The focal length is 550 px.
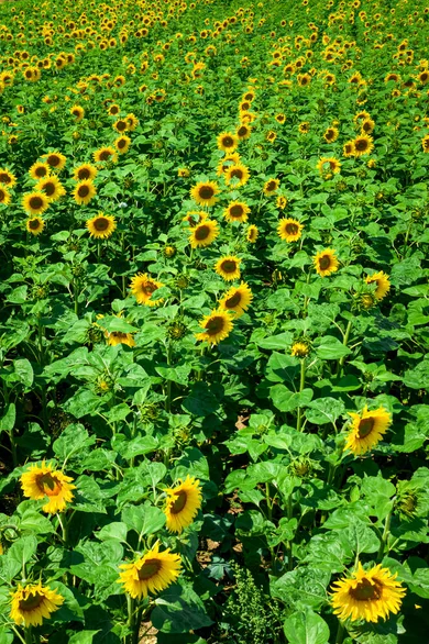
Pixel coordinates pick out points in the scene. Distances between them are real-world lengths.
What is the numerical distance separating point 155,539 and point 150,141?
5105 mm

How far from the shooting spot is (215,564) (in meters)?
2.66

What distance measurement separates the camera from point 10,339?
311 centimetres

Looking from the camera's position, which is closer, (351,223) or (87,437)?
(87,437)

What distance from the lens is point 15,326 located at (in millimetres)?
3415

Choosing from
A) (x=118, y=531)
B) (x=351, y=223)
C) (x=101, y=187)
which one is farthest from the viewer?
(x=101, y=187)

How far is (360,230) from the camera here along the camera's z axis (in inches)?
169

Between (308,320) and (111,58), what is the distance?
10442 mm

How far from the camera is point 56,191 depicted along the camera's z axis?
16.2 ft

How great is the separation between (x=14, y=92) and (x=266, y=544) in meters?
8.21

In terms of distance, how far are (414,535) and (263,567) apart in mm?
920

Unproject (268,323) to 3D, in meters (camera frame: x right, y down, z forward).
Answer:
(0.34, 0.01, 3.41)

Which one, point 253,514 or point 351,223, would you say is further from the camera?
point 351,223

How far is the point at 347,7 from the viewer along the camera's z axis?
16.1 meters

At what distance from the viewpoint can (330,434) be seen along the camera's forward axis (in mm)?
3139

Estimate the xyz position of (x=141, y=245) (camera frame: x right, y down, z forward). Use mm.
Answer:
(-670, -700, 5054)

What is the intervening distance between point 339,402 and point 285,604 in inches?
36.2

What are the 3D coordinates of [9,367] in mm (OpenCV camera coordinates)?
(-1141, 254, 3067)

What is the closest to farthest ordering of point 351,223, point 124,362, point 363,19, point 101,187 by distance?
point 124,362, point 351,223, point 101,187, point 363,19

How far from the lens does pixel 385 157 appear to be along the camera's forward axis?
20.2 ft

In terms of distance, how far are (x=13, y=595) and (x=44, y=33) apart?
14.0 metres

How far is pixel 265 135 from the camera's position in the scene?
6.24 m

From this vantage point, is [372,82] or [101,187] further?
[372,82]
